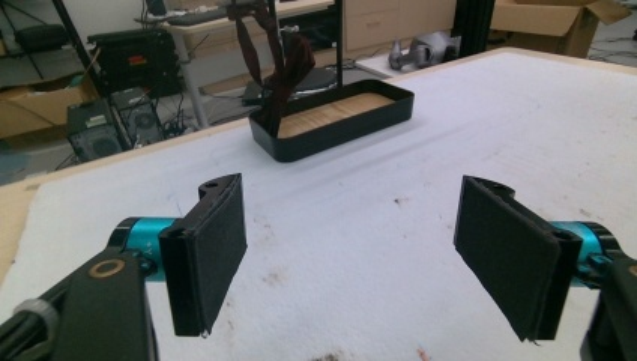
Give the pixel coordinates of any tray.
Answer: (338, 137)
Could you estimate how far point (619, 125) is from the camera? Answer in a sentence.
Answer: Point (619, 125) appears at a camera distance of 36.7 cm.
